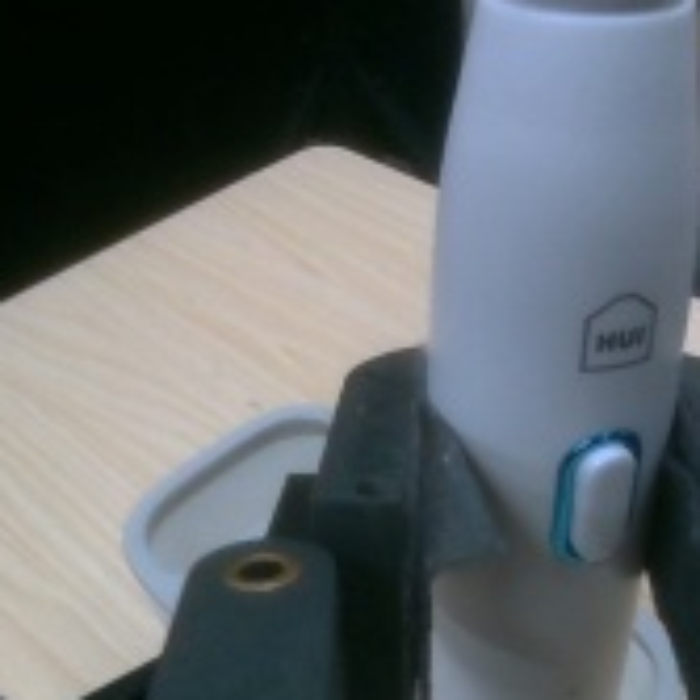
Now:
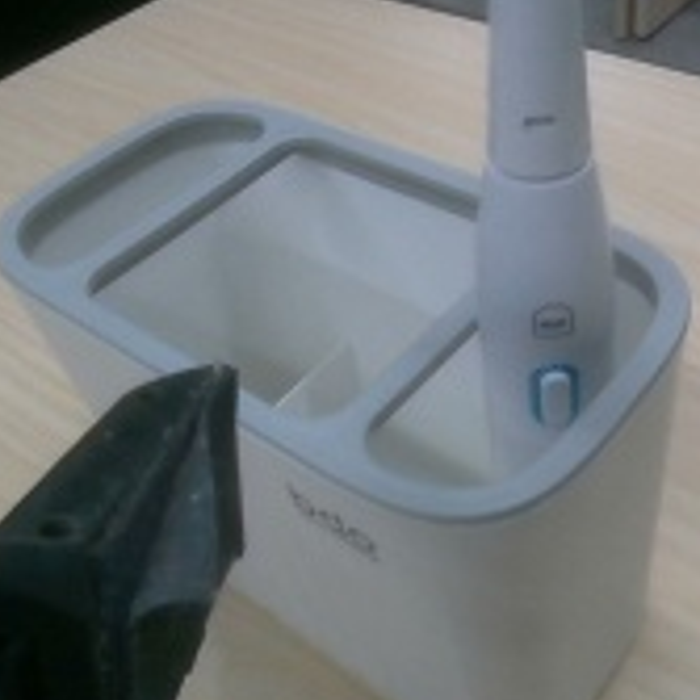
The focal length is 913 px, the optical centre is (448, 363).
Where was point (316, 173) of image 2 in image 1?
hidden
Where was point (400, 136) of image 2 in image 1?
hidden
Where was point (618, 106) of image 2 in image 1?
hidden
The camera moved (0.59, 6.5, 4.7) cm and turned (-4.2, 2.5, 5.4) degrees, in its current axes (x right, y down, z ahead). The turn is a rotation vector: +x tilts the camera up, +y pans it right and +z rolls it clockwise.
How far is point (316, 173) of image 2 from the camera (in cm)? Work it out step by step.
Same point in image 1: hidden, so can't triangulate
Depth by eye ≈ 22.8 cm
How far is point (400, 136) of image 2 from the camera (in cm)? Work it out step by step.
Same point in image 1: hidden, so can't triangulate
Depth by eye ≈ 42.7 cm
